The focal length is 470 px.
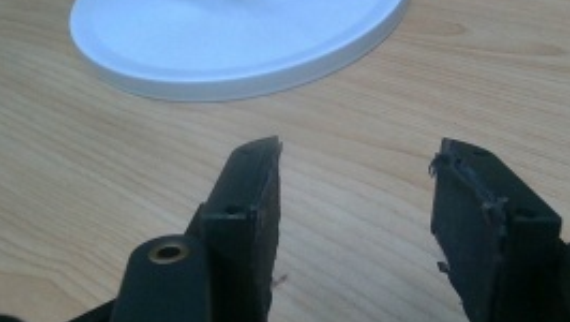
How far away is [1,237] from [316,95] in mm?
146

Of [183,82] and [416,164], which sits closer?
[416,164]

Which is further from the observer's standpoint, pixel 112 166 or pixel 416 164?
pixel 112 166

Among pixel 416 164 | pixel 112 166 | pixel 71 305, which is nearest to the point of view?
pixel 71 305

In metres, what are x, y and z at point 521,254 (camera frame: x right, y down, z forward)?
(0.038, 0.015, 0.072)

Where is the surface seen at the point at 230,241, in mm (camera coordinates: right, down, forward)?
(-9, 13, 76)

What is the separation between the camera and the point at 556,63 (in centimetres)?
21.8

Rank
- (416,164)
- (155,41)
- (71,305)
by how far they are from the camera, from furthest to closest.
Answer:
(155,41)
(416,164)
(71,305)

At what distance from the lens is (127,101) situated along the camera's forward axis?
24.2 centimetres

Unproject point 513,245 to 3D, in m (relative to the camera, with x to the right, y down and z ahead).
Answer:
(0.036, 0.013, 0.071)

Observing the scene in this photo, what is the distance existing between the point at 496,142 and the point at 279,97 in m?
0.101

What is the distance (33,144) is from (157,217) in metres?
0.086

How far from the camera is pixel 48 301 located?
0.555ft

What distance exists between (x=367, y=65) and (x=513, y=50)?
0.074 meters

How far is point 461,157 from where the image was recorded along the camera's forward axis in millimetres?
91

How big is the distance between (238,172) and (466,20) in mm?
211

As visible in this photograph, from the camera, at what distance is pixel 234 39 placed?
0.250m

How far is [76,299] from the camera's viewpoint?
0.168 metres

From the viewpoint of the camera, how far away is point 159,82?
0.232m

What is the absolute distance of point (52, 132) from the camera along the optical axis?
9.18 inches

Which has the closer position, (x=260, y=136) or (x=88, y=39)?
(x=260, y=136)

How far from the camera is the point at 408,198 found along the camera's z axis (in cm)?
17.7

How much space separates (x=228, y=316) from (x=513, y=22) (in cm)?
23.5
